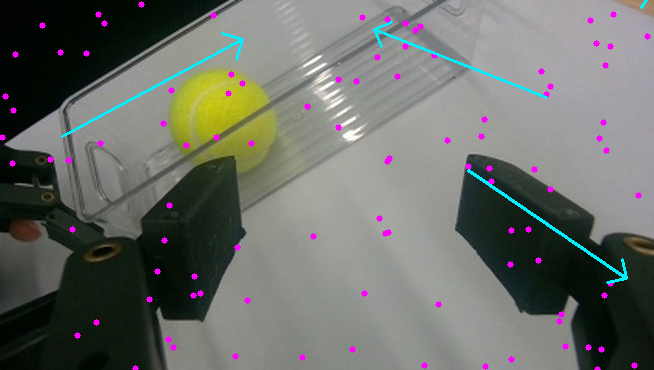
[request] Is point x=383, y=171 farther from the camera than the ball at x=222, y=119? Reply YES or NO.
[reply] YES
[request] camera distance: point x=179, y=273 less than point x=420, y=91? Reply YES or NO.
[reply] YES
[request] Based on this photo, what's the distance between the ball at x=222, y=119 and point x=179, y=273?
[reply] 0.135m
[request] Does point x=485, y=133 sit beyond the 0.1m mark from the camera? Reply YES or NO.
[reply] YES
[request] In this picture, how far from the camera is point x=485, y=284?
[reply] 0.179m
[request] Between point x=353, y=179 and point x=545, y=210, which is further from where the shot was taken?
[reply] Point x=353, y=179
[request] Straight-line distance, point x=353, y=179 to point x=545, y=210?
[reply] 0.158m
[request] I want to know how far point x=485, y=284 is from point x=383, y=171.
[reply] 0.090m
